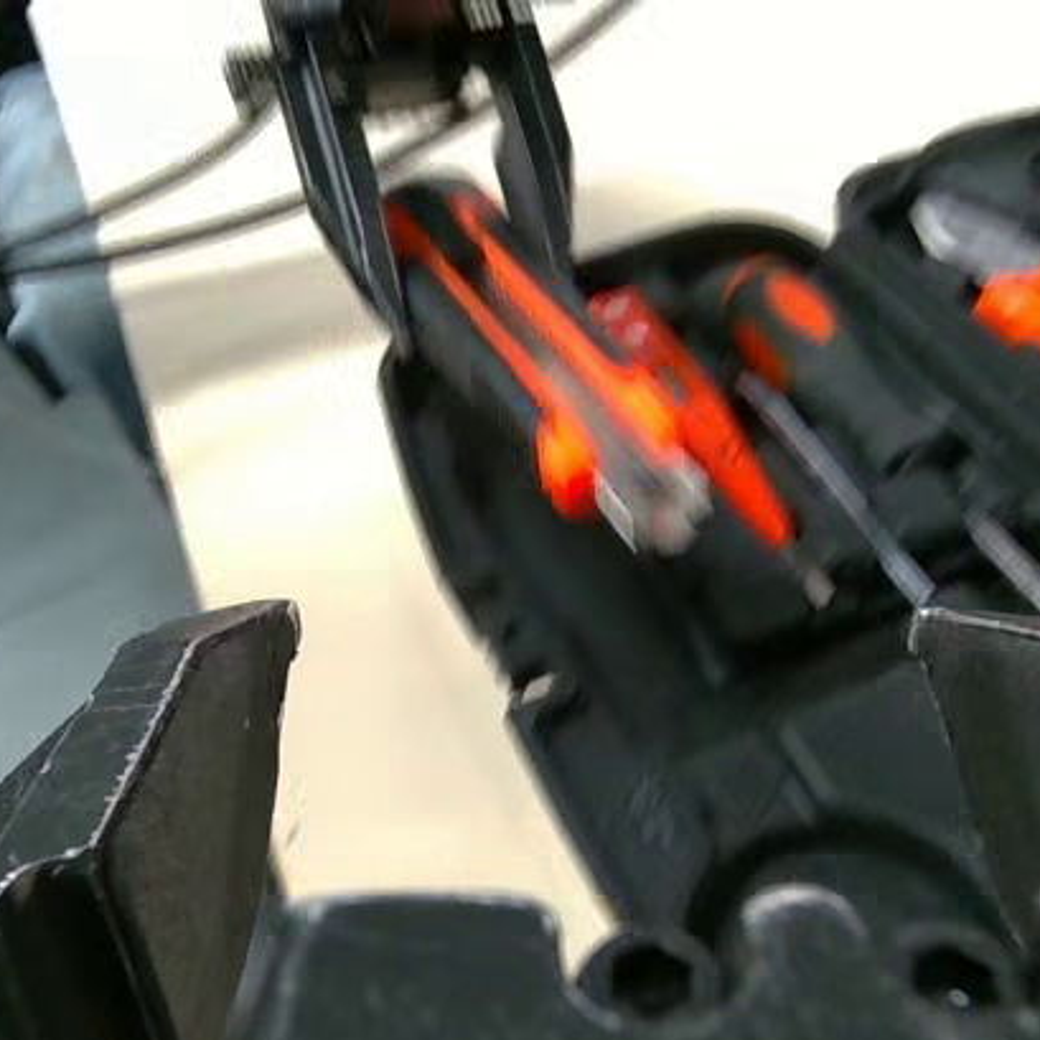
Question: Please work out how wide the screwdriver at (497, 324) is. (in centimeters) Spell it out.
Answer: three centimetres

Question: Give the depth of the screwdriver at (497, 324) relative to the camera. (in centimeters) Spell it out.
Answer: twenty-three centimetres

